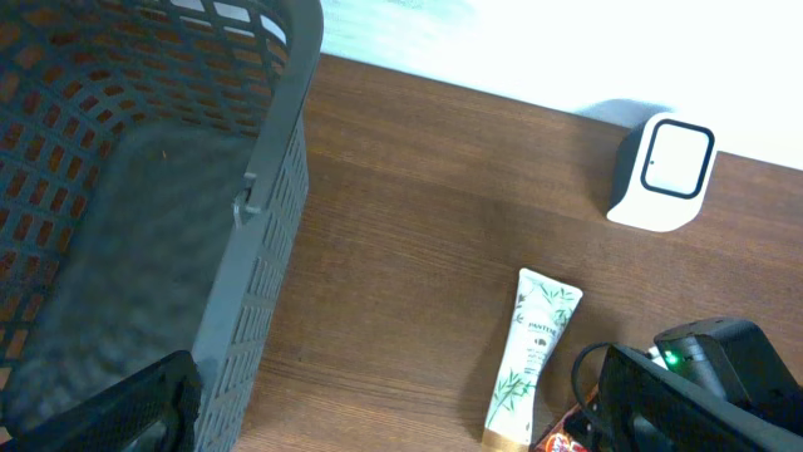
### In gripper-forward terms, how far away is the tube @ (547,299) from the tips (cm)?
32.7

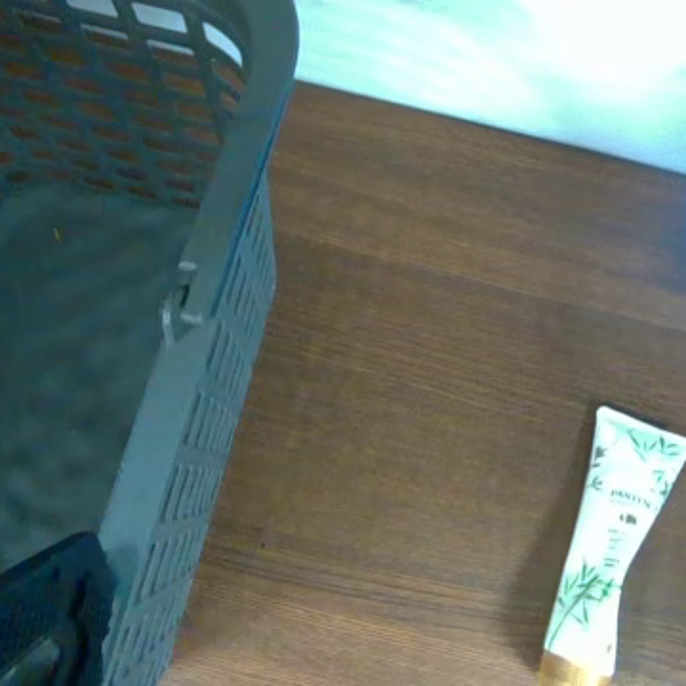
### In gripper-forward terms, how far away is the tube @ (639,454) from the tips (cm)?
32.7

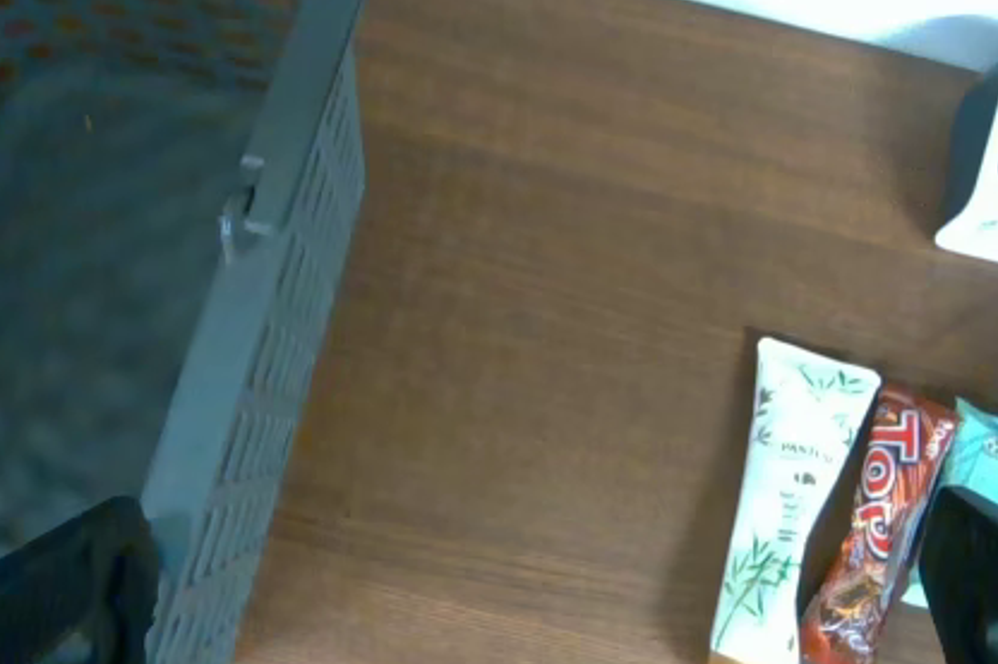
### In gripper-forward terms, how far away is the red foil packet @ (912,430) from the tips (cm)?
31.0

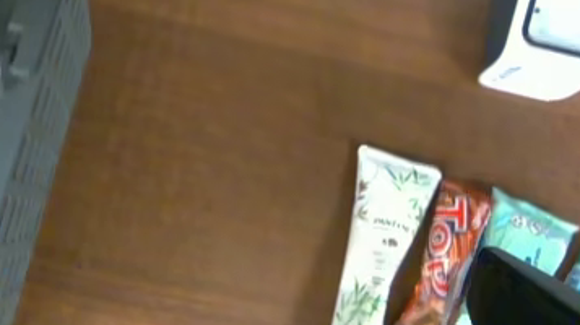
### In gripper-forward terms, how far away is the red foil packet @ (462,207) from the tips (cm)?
31.3

